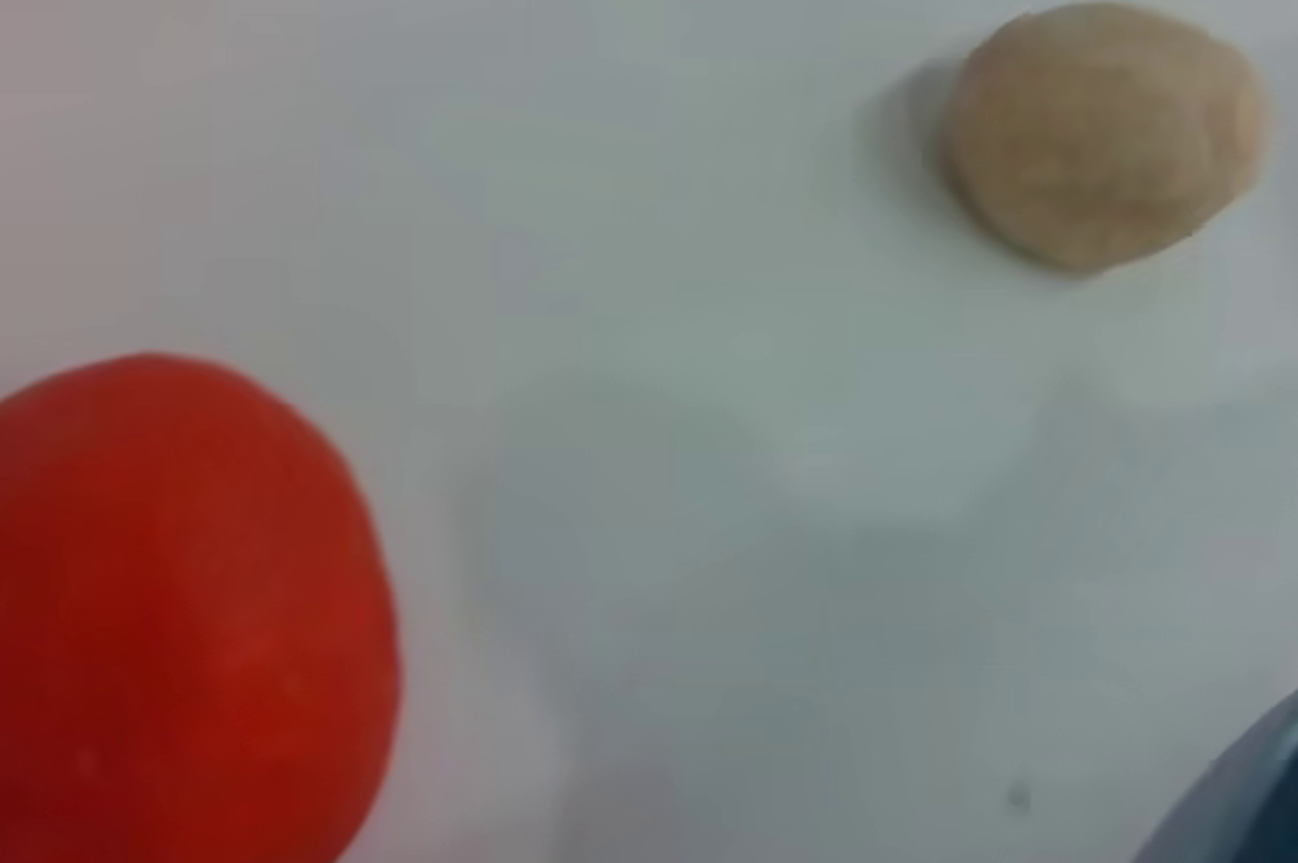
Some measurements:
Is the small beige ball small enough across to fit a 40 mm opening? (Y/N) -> N
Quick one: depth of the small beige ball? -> 344 mm or so.
